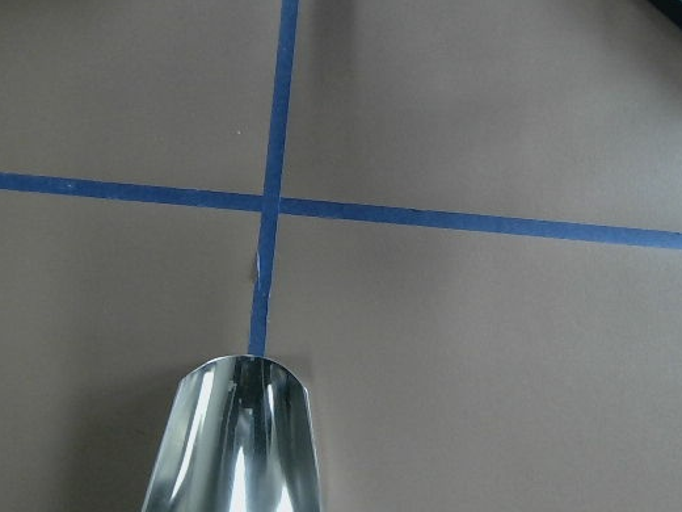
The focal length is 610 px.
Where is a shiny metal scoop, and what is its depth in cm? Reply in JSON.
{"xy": [232, 492], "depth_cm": 32.6}
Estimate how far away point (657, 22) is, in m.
0.38
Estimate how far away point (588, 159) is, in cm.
37.1
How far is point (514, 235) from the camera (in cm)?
36.6
